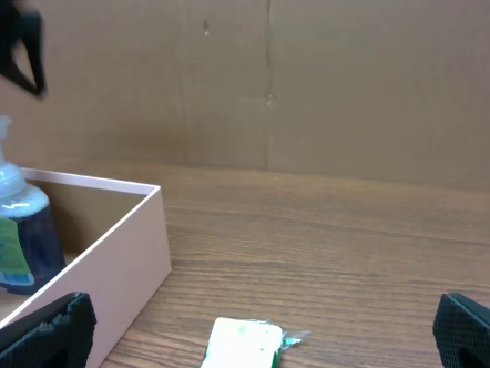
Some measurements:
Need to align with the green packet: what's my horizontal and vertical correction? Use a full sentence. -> Lining up the fingers on the green packet means moving them 9 millimetres left and 159 millimetres down.
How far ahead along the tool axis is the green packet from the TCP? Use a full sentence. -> The along-axis distance from the fingertips to the green packet works out to 131 millimetres.
